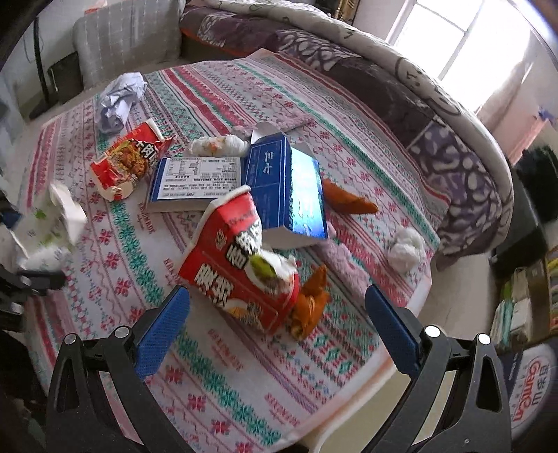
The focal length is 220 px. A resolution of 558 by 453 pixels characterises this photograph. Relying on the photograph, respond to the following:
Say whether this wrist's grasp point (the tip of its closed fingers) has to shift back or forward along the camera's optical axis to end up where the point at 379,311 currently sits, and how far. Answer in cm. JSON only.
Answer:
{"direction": "back", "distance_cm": 4.1}

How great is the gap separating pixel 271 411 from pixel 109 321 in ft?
0.511

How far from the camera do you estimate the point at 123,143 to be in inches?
6.24

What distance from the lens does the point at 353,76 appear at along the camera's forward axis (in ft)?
1.310

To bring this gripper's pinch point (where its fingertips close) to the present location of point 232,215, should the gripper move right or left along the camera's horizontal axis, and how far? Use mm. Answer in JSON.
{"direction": "left", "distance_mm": 33}

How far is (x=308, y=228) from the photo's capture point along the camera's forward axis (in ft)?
0.597

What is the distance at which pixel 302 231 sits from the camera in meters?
0.176

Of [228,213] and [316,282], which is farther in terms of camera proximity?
[316,282]

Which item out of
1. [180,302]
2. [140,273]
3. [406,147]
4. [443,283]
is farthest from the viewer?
[443,283]

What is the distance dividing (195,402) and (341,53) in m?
0.710

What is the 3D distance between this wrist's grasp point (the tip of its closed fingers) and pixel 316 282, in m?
0.058

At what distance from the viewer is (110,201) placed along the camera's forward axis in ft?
0.569

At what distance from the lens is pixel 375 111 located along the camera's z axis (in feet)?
1.304

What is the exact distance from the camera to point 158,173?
188 millimetres

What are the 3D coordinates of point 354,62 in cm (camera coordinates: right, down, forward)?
(18.9, -41.6, 39.8)

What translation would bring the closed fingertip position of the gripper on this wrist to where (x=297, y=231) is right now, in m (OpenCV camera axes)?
(0.013, -0.033, 0.042)

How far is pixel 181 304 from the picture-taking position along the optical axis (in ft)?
0.315

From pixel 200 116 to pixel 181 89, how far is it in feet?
0.364

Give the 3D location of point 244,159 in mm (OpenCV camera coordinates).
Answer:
(-37, -73, 219)

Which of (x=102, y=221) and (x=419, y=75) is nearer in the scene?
(x=102, y=221)

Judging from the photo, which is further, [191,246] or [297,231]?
[297,231]

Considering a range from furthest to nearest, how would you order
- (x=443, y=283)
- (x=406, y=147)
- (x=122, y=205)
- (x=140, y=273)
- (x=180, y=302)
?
(x=443, y=283)
(x=406, y=147)
(x=122, y=205)
(x=140, y=273)
(x=180, y=302)

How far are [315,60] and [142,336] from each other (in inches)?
24.79

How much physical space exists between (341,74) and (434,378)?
573 mm

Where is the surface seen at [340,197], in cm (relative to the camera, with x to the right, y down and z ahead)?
(6.8, -3.4, 23.1)

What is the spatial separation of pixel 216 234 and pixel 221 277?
30mm

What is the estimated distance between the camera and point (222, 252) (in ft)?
0.460
